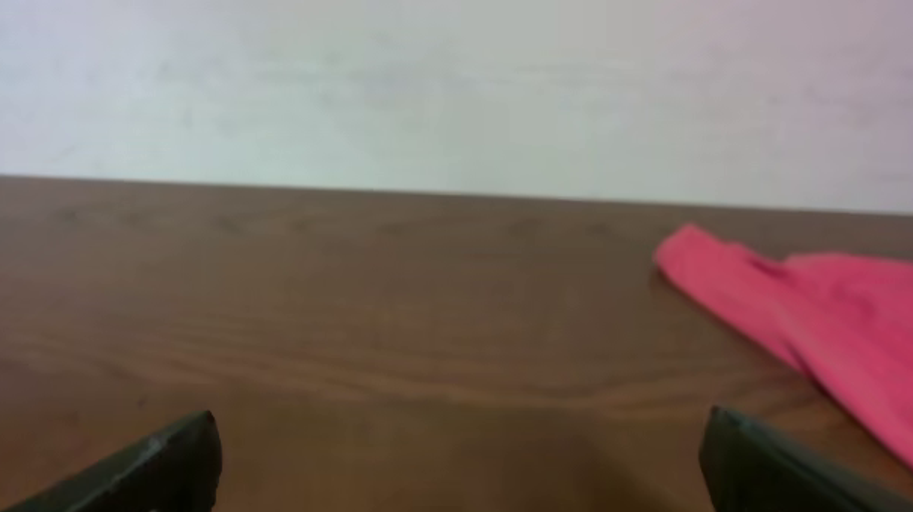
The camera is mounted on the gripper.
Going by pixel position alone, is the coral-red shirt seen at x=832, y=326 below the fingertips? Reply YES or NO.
NO.

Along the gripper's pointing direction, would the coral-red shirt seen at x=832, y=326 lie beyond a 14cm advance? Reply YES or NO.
YES.

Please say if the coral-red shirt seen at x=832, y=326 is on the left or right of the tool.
Right.

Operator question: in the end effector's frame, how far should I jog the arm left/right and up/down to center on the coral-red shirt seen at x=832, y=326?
Right: 27.9cm / down: 11.8cm.

